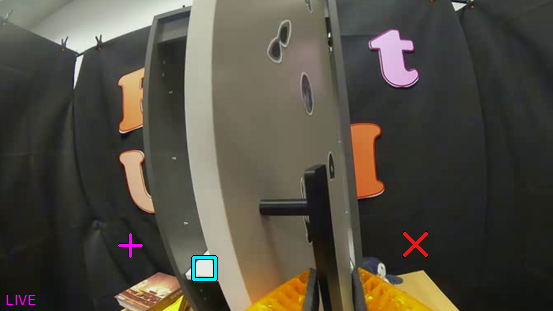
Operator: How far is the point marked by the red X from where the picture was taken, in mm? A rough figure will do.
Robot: about 870 millimeters
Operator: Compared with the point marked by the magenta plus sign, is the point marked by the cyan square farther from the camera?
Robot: no
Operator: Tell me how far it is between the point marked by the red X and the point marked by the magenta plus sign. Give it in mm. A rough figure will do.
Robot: about 1239 millimeters
